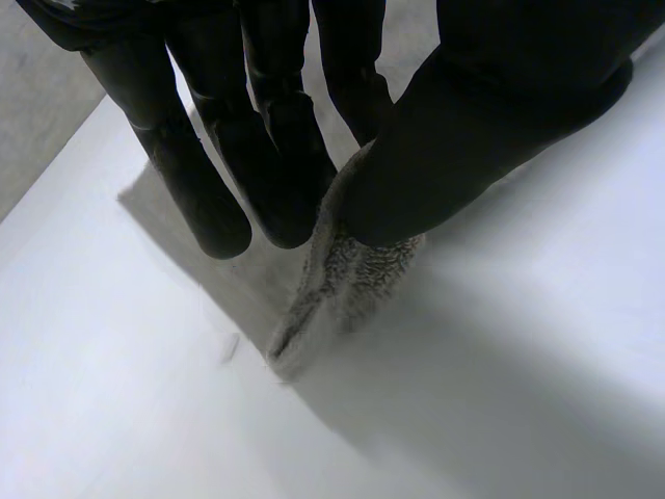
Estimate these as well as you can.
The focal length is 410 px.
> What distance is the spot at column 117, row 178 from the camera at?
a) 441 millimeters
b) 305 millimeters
a
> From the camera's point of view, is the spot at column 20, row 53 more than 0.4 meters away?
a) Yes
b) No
a
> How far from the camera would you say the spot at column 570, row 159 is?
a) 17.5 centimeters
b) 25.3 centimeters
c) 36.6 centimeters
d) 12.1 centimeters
a
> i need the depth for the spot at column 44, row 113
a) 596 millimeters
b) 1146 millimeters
a
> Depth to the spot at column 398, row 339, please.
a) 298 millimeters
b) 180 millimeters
b
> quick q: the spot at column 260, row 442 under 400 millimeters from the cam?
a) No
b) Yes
b
